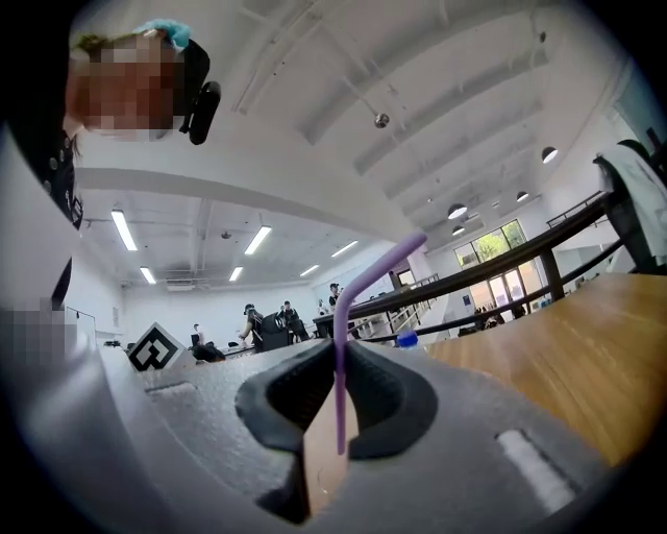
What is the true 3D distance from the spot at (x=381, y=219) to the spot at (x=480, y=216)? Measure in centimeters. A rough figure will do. ~480cm
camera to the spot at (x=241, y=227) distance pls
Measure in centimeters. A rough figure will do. ~379cm
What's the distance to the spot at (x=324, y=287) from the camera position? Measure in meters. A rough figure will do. ~6.02m
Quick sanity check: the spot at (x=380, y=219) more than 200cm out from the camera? yes
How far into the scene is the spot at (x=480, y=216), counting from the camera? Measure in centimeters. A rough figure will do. ~470cm
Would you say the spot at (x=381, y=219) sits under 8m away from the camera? yes
